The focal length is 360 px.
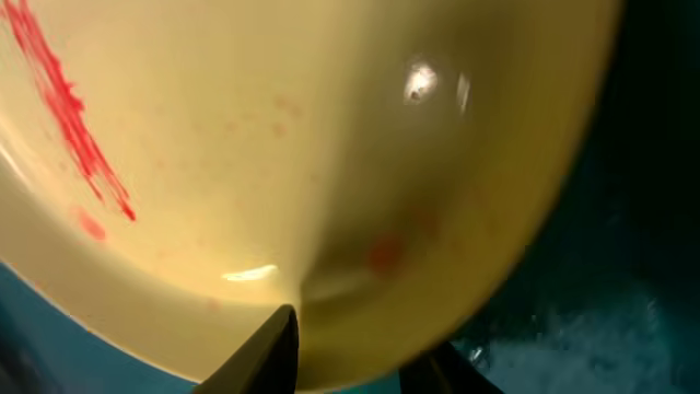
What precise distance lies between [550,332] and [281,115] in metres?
0.086

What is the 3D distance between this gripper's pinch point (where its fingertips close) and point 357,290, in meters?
0.010

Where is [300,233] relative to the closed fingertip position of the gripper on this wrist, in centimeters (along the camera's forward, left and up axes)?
(0.3, 1.3, 2.4)

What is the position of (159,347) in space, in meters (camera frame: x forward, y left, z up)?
(0.118, 0.063, -0.051)

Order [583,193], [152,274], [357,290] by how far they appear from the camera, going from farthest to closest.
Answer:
[152,274]
[357,290]
[583,193]

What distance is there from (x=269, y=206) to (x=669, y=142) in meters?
0.090

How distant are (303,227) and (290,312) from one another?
0.022 m

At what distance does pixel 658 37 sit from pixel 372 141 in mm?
55

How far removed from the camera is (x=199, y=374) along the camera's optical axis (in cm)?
11.3

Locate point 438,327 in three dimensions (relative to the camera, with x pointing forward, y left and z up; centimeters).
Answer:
(8.1, -2.1, -3.0)

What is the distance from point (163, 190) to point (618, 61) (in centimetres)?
11.9

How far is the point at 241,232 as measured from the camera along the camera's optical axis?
106 mm

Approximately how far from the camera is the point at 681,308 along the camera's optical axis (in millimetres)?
73

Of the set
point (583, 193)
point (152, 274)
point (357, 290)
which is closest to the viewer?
point (583, 193)

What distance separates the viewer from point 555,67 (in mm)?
67

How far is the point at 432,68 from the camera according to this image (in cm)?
7.6

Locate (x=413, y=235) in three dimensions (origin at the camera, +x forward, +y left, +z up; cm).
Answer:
(8.7, -1.6, -1.0)

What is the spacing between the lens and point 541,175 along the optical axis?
72mm

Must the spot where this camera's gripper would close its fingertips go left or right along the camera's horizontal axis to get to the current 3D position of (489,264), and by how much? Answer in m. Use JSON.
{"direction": "right", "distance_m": 0.032}

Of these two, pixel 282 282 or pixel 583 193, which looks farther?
pixel 282 282

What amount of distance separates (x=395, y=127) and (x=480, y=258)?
36mm

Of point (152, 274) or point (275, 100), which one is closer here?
point (275, 100)

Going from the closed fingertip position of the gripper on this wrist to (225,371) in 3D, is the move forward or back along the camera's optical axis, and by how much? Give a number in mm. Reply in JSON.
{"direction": "back", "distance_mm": 34}

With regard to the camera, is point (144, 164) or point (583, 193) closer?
point (583, 193)

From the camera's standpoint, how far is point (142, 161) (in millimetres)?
109

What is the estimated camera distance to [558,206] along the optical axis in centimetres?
7.7

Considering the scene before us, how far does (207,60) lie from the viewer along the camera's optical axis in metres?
0.091
